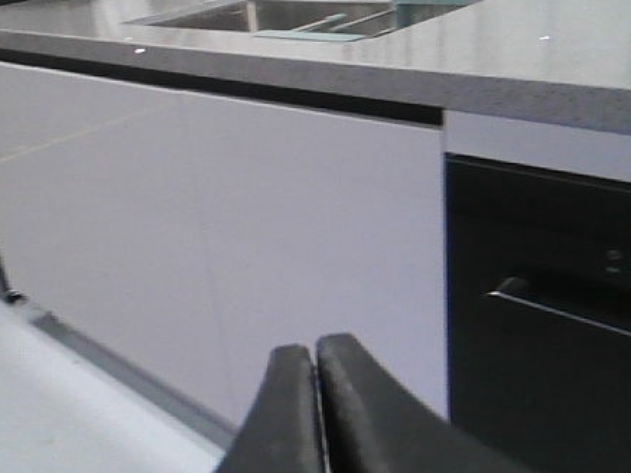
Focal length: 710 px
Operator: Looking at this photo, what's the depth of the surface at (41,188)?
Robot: 150.0 cm
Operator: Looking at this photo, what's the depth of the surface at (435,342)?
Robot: 90.9 cm
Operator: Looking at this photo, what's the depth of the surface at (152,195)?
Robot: 121.3 cm
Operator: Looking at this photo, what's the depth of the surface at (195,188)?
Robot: 112.1 cm
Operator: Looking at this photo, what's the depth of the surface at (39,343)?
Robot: 179.4 cm
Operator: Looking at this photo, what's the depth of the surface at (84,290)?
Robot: 156.4 cm
